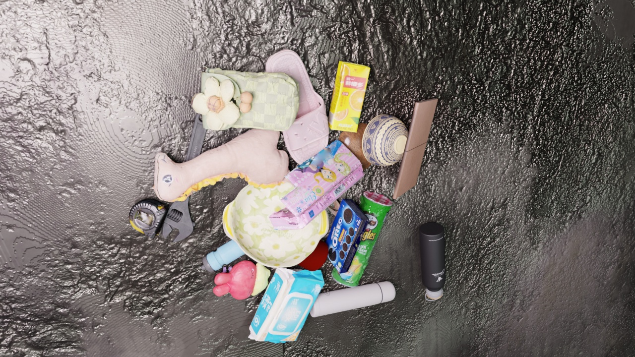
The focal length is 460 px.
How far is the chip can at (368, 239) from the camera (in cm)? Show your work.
Opposite edges: (379, 193), (341, 284)
Physical size across the view: about 22.8 cm
Size in pixels = sqrt((379 - 341)^2 + (284 - 193)^2) = 99 px
Depth = focal length * physical size / size in pixels = 460 * 22.8 / 99 = 105.9 cm
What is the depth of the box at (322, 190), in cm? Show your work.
Opposite edges: (271, 223), (352, 153)
Physical size across the view: about 21.1 cm
Size in pixels = sqrt((352 - 271)^2 + (223 - 153)^2) = 107 px
Depth = focal length * physical size / size in pixels = 460 * 21.1 / 107 = 90.7 cm
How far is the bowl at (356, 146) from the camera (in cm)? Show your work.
Opposite edges: (359, 123), (364, 169)
Physical size across the view: about 10.2 cm
Size in pixels = sqrt((364 - 359)^2 + (169 - 123)^2) = 46 px
Depth = focal length * physical size / size in pixels = 460 * 10.2 / 46 = 102.0 cm
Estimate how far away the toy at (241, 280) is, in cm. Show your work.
Opposite edges: (214, 280), (268, 280)
Physical size across the view: about 11.7 cm
Size in pixels = 268 - 214 = 54 px
Depth = focal length * physical size / size in pixels = 460 * 11.7 / 54 = 99.7 cm
